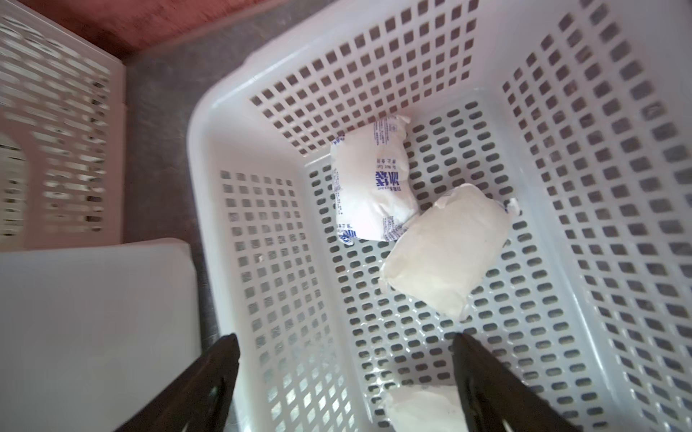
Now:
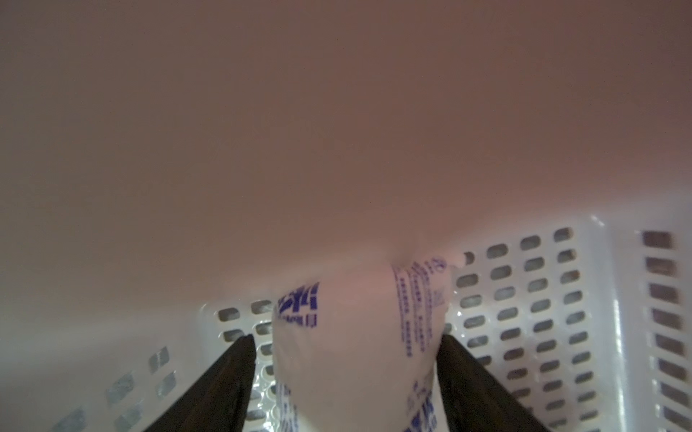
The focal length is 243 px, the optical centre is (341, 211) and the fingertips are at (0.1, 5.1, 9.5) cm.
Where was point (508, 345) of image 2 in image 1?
[450, 167]
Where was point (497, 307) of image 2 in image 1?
[440, 148]
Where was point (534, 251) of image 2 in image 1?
[456, 116]
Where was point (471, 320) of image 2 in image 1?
[427, 157]
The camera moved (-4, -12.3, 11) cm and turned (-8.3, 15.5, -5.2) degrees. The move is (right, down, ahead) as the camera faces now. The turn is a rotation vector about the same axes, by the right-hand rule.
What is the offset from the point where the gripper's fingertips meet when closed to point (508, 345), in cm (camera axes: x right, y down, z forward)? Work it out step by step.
In image 1: (450, 167)
Lens distortion: small
Corrected for the turn = (450, 167) rotated by (8.3, -15.5, 5.2) degrees = (385, 141)
Shift in y = 141 - 345 = -204 px
Pixels from centre = 141 - 211 = -70 px
Depth = (focal length * move down - pixels from centre * move ahead) / shift = (243 * (-12.3) - (-70) * 11) / (-204) = (-2988.9 - (-770)) / (-204) = -2218.9 / (-204) = 10.9 cm
Right of the camera: about 7.5 cm
Down from the camera: about 5.6 cm
Offset = (right, down, depth) - fingertips = (7.5, 5.6, 10.9) - (0.1, 5.1, 9.5) = (7.4, 0.5, 1.4) cm
Between the fingers? no
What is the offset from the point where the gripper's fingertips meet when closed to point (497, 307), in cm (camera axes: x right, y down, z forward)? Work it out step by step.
In image 1: (440, 148)
Lens distortion: small
Corrected for the turn = (440, 148) rotated by (8.3, -15.5, 5.2) degrees = (379, 121)
Shift in y = 121 - 307 = -186 px
Pixels from centre = 121 - 211 = -90 px
Depth = (focal length * move down - pixels from centre * move ahead) / shift = (243 * (-12.3) - (-90) * 11) / (-186) = (-2988.9 - (-990)) / (-186) = -1998.9 / (-186) = 10.7 cm
Right of the camera: about 6.9 cm
Down from the camera: about 4.0 cm
Offset = (right, down, depth) - fingertips = (6.9, 4.0, 10.7) - (0.1, 5.1, 9.5) = (6.8, -1.1, 1.2) cm
Between the fingers? no
